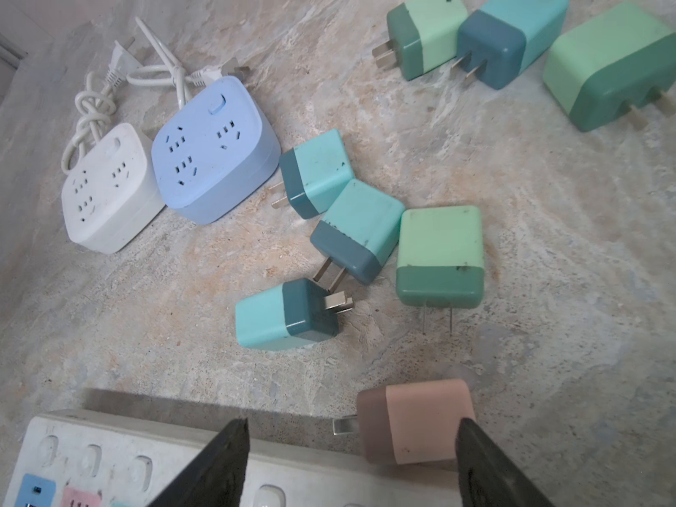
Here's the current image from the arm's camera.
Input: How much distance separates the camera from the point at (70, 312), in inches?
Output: 10.7 inches
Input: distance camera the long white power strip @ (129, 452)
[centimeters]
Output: 16.0 centimeters
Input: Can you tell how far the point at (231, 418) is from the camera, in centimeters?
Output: 17.8 centimeters
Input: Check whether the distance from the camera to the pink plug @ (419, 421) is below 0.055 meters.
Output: No
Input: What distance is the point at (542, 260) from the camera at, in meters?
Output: 0.146 meters
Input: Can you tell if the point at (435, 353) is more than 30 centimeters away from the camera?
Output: No
